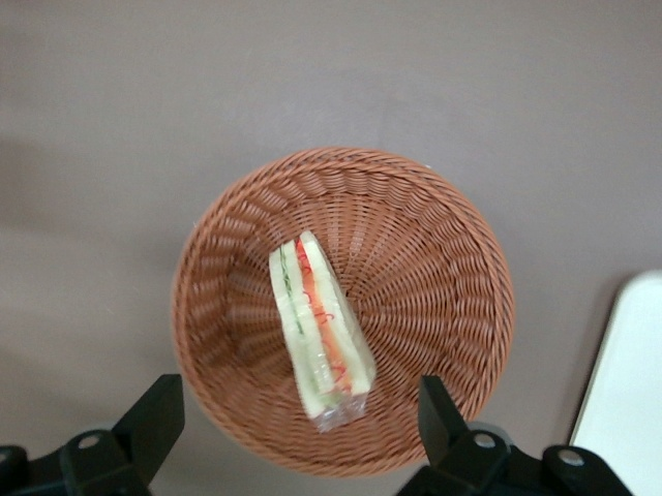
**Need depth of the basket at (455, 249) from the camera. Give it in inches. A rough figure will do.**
14 inches

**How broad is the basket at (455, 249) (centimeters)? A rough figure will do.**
29 centimeters

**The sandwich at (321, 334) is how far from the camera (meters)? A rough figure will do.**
0.29 meters

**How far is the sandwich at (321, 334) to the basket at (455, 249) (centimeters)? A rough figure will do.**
15 centimeters

